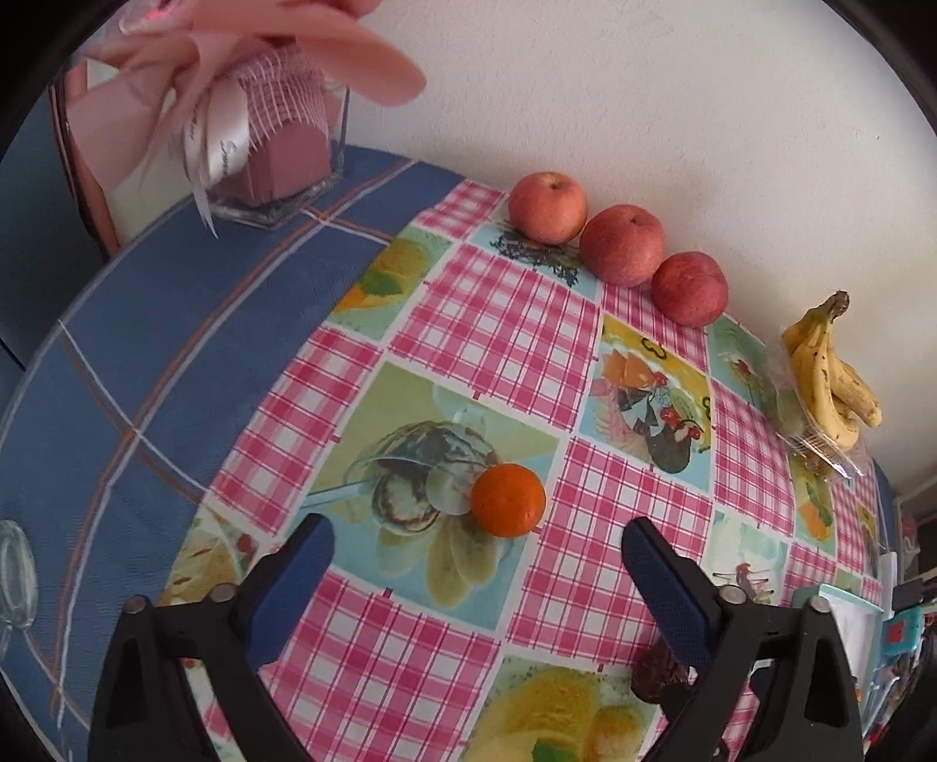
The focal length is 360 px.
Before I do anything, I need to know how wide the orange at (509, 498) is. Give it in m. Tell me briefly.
Something like 0.035 m.
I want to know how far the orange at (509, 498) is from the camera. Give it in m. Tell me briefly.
Estimated at 0.157 m.
